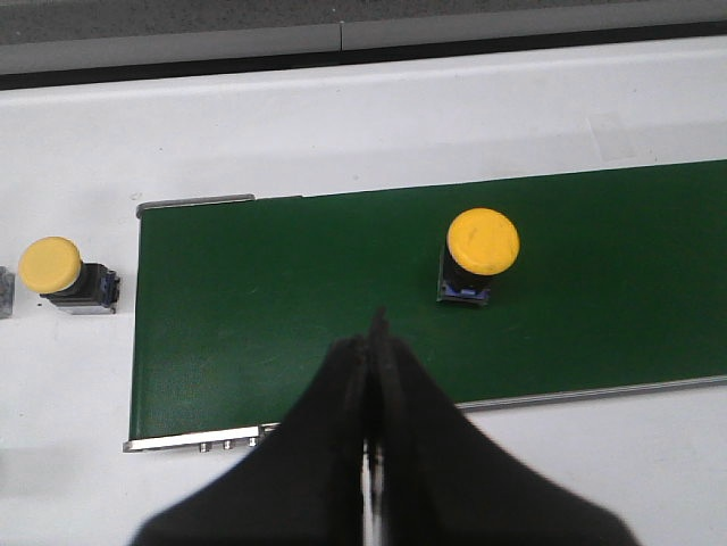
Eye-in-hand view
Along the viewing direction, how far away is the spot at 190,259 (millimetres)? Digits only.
367

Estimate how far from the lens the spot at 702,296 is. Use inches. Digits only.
14.3

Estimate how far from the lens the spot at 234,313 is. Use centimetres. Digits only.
35.4

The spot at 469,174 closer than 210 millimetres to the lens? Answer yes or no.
no

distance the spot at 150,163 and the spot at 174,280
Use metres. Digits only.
0.150

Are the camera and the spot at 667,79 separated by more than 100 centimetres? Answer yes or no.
no

